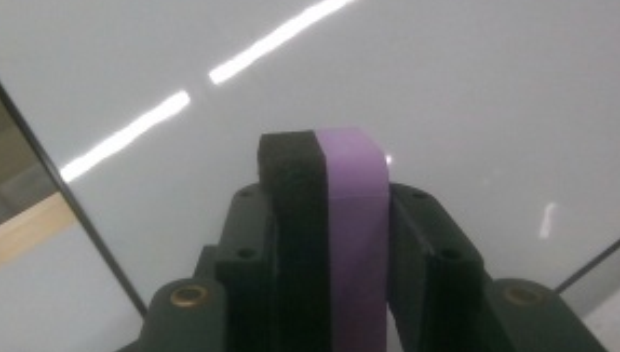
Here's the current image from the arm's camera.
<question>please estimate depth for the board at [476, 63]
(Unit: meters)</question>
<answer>I'd say 0.203 m.</answer>
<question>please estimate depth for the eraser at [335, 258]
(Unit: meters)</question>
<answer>I'd say 0.093 m.</answer>
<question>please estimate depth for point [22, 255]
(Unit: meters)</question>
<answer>I'd say 0.352 m.</answer>
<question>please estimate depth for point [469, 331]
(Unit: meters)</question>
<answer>I'd say 0.075 m.</answer>
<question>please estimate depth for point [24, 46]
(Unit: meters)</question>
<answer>I'd say 0.169 m.</answer>
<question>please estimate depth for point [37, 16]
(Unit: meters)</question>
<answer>I'd say 0.171 m.</answer>
